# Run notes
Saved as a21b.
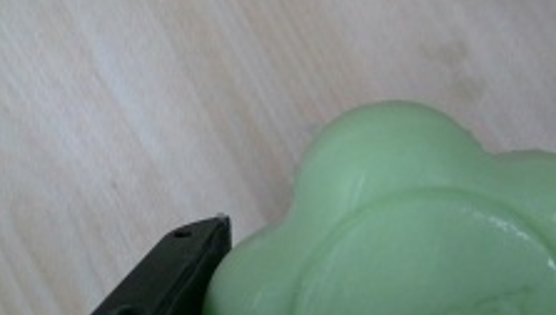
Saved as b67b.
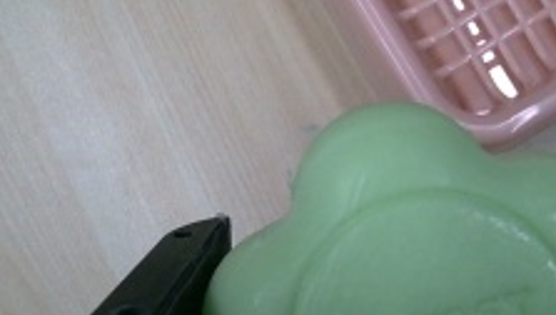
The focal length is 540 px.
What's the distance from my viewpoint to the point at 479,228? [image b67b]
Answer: Measured from the camera, the point at 479,228 is 2.6 in away.
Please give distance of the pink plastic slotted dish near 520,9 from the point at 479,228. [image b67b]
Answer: The vector from the pink plastic slotted dish near 520,9 to the point at 479,228 has a length of 4.4 in.
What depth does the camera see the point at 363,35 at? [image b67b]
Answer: From where the picture was taken, the point at 363,35 is about 5.6 in away.
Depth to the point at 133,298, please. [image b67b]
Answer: The distance between the lens and the point at 133,298 is 2.9 in.
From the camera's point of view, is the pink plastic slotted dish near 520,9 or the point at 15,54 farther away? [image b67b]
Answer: Of the pair the point at 15,54 and the pink plastic slotted dish near 520,9, the one farther out is the point at 15,54.
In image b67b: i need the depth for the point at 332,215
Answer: The distance between the lens and the point at 332,215 is 2.8 in.
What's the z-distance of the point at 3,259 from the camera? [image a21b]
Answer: The camera is separated from the point at 3,259 by 5.9 in.
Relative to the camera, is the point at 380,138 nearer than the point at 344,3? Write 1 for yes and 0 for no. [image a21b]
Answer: 1
